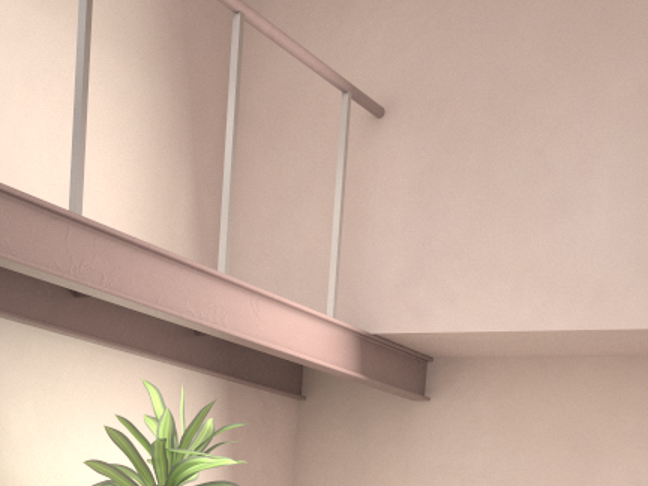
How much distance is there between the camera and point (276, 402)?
694cm

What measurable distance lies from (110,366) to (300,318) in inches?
31.9

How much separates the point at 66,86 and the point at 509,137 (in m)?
1.83

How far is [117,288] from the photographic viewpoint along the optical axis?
4.64m

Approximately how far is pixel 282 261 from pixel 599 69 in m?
1.58

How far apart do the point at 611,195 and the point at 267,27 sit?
4.99ft

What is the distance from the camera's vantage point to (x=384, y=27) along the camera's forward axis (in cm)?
656

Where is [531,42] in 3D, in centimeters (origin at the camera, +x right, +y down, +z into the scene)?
(86, -78, 621)

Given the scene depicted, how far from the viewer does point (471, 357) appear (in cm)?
674

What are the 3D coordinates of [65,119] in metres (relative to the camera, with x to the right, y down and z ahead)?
(-1.02, -0.46, 5.78)

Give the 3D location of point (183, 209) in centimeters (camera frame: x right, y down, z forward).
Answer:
(-63, -14, 648)

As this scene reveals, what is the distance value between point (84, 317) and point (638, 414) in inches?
99.4

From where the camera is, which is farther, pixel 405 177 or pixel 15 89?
pixel 405 177

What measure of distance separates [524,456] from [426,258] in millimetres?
1071

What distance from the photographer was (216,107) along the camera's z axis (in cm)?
678

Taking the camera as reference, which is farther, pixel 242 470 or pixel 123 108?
pixel 242 470

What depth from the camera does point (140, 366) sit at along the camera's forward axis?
233 inches

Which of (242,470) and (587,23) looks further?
(242,470)

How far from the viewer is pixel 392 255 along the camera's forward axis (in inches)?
248

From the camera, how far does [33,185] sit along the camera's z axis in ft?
18.3

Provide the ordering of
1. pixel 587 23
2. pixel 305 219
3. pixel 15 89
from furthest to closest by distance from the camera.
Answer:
pixel 305 219
pixel 587 23
pixel 15 89

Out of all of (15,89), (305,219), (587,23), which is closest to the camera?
(15,89)

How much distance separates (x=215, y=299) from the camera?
5.17m
